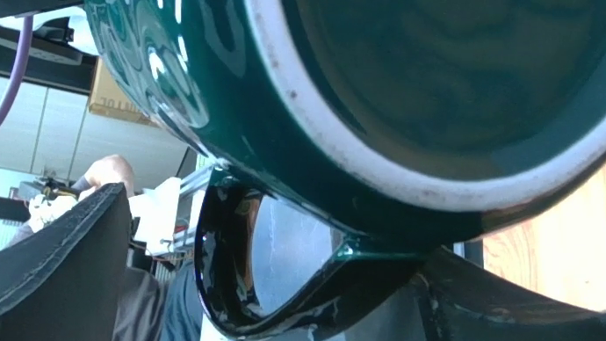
Give me the range from the camera to pixel (x=288, y=181).
=> About 7.3 cm
Does the camera see pixel (x=229, y=297) from a shorter distance than pixel (x=338, y=146)? (Y/N)
=> N
Estimate the camera's range to pixel (x=551, y=214).
=> About 38.6 cm
Relative to the camera, is pixel (x=498, y=42) nearer than pixel (x=179, y=235)? (Y/N)
=> Y
Could you tell me how far apart pixel (x=288, y=181) and pixel (x=338, y=146) really are?
=> About 0.9 cm
